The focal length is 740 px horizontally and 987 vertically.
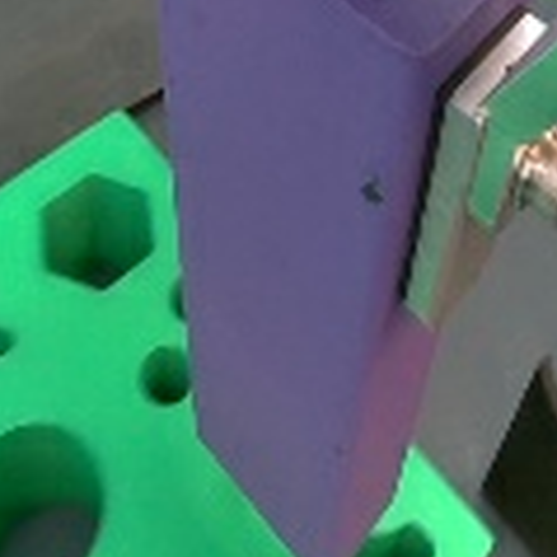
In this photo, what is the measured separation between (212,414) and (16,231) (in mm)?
145

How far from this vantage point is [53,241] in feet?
1.109

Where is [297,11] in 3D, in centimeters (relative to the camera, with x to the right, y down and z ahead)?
(0.3, -3.1, 11.4)

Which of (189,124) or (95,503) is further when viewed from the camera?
(95,503)

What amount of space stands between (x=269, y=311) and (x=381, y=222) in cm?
4.6

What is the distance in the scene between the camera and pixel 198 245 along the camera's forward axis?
0.571 ft

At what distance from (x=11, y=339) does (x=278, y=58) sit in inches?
8.17

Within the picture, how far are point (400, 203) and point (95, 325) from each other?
0.660 feet

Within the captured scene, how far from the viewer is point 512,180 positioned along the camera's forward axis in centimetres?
11.2

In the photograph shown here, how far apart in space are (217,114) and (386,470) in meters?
0.094

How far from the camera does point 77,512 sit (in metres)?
0.306

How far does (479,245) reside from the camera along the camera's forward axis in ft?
0.439

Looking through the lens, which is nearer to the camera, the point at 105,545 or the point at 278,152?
the point at 278,152

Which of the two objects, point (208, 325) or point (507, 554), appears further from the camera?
point (507, 554)

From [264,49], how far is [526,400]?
0.657 feet

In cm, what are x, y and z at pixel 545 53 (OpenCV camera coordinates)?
(3.6, -2.3, 10.0)

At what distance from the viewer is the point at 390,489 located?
216mm

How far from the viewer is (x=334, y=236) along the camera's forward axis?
5.26 inches

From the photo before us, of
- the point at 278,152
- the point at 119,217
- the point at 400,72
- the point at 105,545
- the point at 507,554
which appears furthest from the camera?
the point at 119,217

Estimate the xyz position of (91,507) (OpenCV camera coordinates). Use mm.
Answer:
(-78, 72, 302)

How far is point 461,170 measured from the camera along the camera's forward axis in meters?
0.114

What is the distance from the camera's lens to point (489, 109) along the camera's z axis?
0.356 feet

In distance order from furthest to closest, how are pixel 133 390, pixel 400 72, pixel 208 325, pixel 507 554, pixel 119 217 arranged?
pixel 119 217 → pixel 507 554 → pixel 133 390 → pixel 208 325 → pixel 400 72
